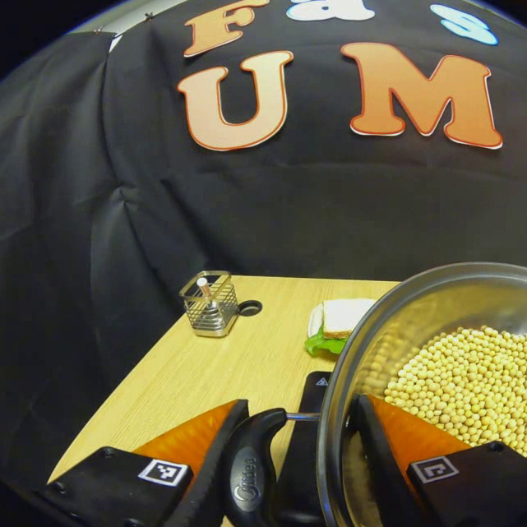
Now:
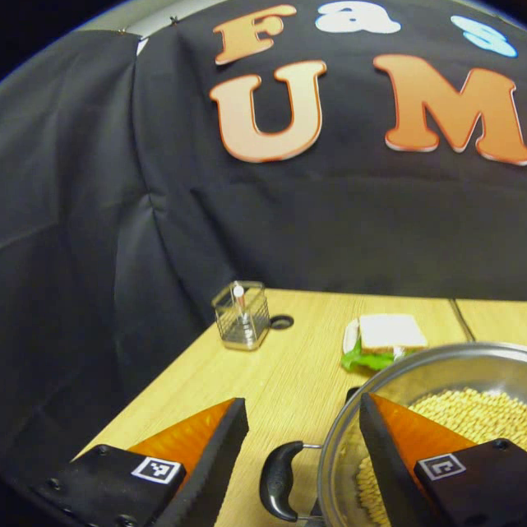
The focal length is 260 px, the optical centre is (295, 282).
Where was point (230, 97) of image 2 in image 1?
[197, 89]
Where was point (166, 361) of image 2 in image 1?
[145, 351]
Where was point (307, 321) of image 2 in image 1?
[275, 306]
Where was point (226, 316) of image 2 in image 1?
[196, 305]
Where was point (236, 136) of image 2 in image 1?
[203, 127]
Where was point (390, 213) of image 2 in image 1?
[355, 198]
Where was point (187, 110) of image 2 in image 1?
[156, 103]
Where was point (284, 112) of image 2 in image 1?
[250, 101]
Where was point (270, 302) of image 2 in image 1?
[238, 288]
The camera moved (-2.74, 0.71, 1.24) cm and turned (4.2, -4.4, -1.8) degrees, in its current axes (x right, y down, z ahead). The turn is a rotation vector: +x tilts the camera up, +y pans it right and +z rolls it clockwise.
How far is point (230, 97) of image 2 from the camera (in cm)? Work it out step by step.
Same point in image 1: (197, 89)
Lens distortion: too large to triangulate
Estimated depth ≈ 49.5 cm
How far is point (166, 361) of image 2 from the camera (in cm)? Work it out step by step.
Same point in image 1: (145, 351)
Lens distortion: too large to triangulate
Estimated depth ≈ 64.9 cm
